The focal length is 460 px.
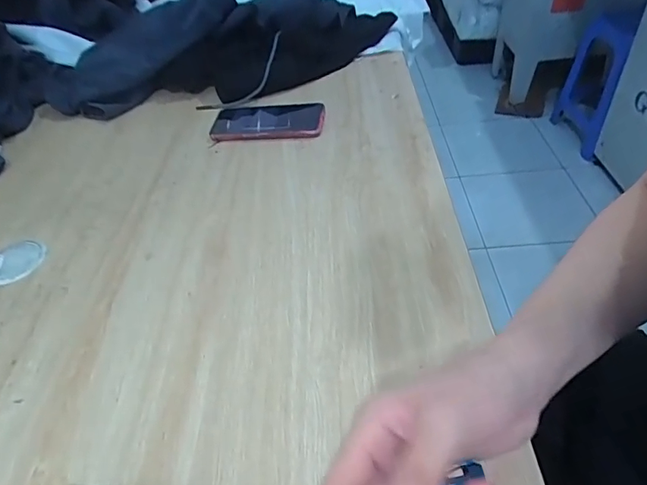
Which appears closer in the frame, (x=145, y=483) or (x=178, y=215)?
(x=145, y=483)

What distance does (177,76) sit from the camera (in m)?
0.763

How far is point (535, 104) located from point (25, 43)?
1929 millimetres

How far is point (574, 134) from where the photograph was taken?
1831 millimetres

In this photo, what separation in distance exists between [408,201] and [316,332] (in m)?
0.199

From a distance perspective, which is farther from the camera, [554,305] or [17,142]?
[17,142]

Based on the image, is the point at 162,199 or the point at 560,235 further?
the point at 560,235

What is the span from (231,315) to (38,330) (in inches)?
7.40

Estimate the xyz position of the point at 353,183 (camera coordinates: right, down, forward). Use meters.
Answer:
(0.037, -0.072, 0.570)

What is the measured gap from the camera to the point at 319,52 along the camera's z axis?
78.9 cm

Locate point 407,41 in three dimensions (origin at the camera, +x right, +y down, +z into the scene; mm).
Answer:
(161, -387, 893)

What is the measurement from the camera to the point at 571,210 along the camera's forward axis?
62.21 inches

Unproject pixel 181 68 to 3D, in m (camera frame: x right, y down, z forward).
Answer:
(-0.232, -0.283, 0.752)

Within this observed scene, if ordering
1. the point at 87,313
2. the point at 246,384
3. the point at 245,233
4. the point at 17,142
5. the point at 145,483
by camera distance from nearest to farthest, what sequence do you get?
the point at 145,483, the point at 246,384, the point at 87,313, the point at 245,233, the point at 17,142

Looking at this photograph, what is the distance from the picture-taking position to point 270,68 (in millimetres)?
712

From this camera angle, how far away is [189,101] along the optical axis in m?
0.760

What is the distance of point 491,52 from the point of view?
225.7 cm

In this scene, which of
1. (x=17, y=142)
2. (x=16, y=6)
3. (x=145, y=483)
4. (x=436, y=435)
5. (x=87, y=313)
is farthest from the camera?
(x=16, y=6)

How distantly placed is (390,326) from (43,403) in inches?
11.99

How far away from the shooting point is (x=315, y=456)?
33.8 cm

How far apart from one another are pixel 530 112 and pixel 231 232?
6.360 feet

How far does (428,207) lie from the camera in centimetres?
50.8

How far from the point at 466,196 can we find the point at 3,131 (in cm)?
143.2
